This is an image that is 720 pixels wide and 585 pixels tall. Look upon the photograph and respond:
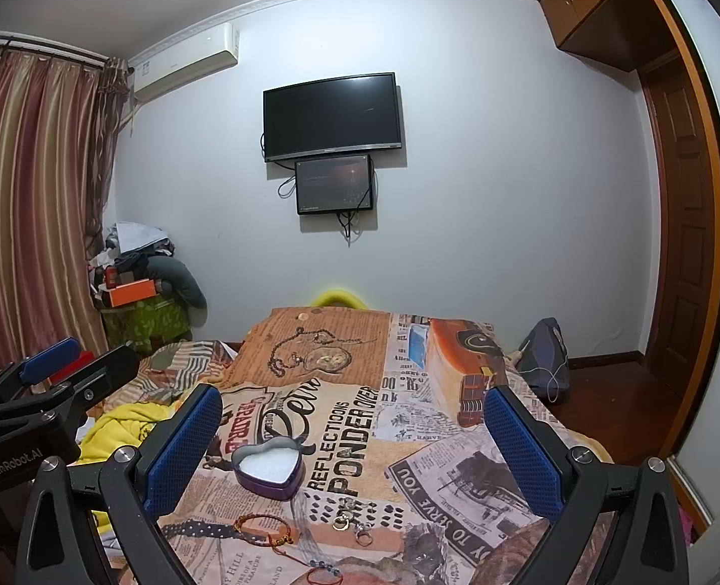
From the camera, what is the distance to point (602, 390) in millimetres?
1343

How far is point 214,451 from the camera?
413 mm

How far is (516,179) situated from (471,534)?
1.65m

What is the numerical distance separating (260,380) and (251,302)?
115.1 cm

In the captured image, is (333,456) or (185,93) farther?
(185,93)

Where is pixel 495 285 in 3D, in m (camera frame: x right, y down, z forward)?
(0.743, -0.042, 1.587)

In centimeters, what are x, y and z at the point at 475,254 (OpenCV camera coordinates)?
(61.3, -20.5, 156.7)

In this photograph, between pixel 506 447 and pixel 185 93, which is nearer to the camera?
pixel 506 447

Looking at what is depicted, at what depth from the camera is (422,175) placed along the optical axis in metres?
1.51

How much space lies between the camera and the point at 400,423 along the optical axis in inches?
18.93

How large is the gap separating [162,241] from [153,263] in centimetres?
16.7

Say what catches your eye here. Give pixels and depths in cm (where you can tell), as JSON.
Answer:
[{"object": "orange braided bracelet", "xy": [265, 527]}, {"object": "wooden door", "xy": [682, 251]}, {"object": "dark bag", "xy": [546, 356], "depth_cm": 137.8}]

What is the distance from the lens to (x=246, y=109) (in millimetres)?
1532

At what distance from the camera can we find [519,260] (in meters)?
1.54

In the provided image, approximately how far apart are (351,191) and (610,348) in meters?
1.92

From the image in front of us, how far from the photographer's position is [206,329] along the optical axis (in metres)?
1.87

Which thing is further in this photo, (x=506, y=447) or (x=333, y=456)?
(x=333, y=456)

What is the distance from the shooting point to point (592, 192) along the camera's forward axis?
1381 mm
